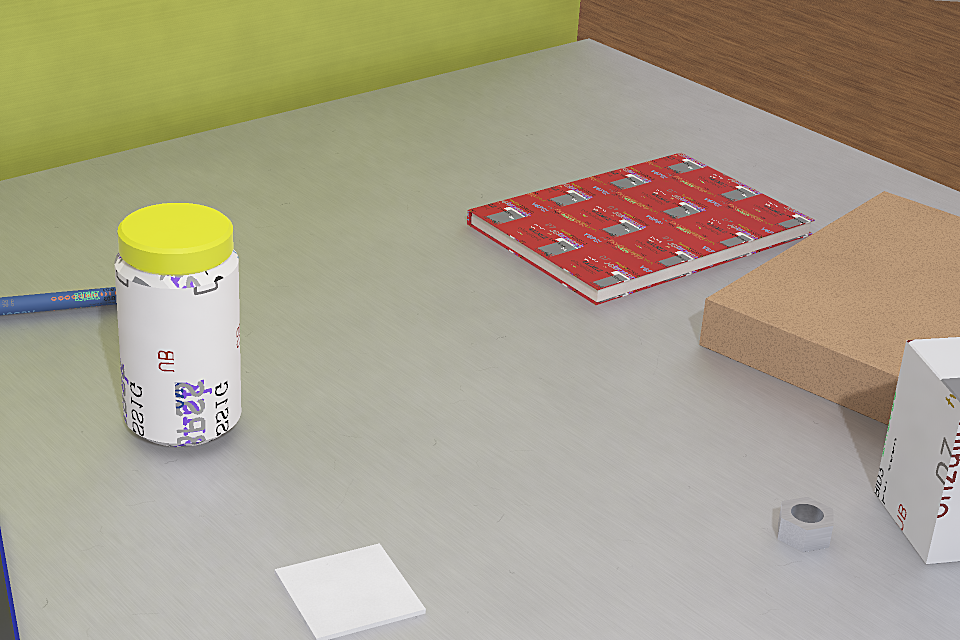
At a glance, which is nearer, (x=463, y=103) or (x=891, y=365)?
(x=891, y=365)

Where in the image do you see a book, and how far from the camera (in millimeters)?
(638, 226), 1098 millimeters

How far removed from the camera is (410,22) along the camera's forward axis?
4.456 feet

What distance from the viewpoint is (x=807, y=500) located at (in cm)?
82.0

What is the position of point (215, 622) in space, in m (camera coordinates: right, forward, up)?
(-0.120, 0.733, -0.137)

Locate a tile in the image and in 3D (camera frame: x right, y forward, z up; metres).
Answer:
(349,592), at (-0.061, 0.753, -0.127)

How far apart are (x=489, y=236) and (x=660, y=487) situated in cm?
30.1

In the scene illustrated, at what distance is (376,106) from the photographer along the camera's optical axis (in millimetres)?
1295

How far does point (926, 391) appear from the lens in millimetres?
790

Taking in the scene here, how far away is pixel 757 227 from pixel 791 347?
0.615 feet

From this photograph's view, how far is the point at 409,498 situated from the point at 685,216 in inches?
14.85

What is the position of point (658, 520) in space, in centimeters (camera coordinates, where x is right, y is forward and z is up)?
(9.1, 82.1, -10.2)

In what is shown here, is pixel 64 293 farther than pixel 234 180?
No

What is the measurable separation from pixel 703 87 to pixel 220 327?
0.666m

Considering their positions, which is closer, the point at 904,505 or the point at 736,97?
the point at 904,505

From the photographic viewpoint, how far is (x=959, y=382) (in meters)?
0.773

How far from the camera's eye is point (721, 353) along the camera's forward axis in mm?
973

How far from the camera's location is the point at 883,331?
3.087 ft

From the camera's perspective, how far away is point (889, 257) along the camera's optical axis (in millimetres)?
1028
